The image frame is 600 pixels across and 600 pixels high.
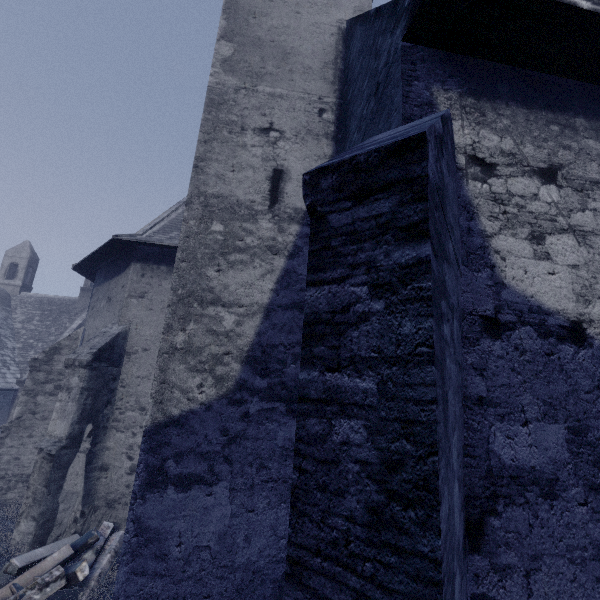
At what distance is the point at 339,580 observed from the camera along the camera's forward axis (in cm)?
120

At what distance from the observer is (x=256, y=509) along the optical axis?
401cm

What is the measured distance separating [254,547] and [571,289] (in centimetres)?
444

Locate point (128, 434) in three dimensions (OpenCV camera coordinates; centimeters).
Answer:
(-421, 331, 769)

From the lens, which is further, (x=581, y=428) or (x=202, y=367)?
(x=202, y=367)

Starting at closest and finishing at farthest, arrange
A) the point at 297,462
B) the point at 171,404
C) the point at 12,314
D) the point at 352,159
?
the point at 297,462
the point at 352,159
the point at 171,404
the point at 12,314

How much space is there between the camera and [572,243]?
295cm

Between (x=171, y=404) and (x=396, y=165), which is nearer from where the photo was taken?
(x=396, y=165)

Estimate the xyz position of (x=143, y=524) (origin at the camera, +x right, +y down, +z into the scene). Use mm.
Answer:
(-1894, 2719, 3773)

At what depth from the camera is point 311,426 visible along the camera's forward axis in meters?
1.46

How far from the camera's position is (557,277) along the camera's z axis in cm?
282

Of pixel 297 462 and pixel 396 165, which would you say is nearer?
pixel 297 462

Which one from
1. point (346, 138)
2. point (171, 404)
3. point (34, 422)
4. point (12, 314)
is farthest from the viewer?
point (12, 314)

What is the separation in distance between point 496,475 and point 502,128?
10.2 feet

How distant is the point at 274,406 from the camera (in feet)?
14.4

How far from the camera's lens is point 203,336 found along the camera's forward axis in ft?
14.8

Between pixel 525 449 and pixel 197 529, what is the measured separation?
3.70 meters

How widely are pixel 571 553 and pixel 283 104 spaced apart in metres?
6.84

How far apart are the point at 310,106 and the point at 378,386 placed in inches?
240

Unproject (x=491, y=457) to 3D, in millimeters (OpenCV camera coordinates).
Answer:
(1378, 1139, 2304)

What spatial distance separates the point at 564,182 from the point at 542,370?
1.88 meters

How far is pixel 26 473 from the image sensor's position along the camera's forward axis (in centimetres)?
877

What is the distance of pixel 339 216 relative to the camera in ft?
5.75
